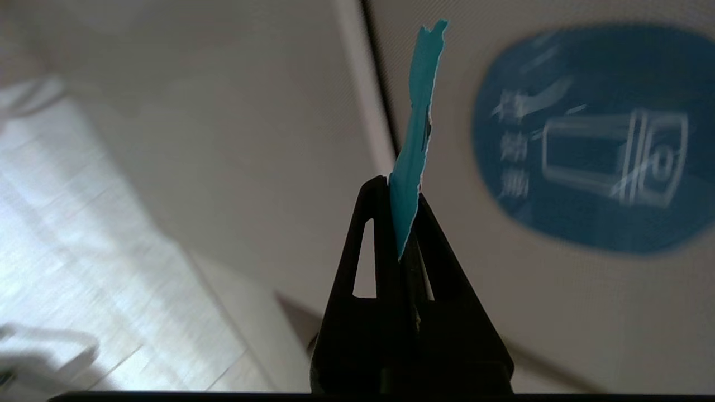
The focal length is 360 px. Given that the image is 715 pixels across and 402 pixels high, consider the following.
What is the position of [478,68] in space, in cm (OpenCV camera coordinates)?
(4.7, -5.3, 14.1)

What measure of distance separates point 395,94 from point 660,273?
5.30 inches

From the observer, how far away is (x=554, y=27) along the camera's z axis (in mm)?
116

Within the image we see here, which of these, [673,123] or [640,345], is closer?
[673,123]

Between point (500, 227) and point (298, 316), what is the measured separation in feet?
2.630

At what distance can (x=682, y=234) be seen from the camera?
0.430 ft

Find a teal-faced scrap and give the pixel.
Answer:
(414, 144)

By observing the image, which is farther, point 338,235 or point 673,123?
point 338,235

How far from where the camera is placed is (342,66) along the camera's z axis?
0.559 ft

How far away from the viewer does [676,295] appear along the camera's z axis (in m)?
0.147

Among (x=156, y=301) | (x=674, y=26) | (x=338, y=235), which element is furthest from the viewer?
(x=156, y=301)

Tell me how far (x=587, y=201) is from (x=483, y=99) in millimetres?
59

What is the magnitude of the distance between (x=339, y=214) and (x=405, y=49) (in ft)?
0.412

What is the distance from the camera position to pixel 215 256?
1.679 feet

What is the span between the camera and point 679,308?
150 mm

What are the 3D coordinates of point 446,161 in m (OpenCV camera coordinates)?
(0.044, -0.022, 0.182)

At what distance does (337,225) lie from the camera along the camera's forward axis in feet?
0.866

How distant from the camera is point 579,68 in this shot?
0.119m
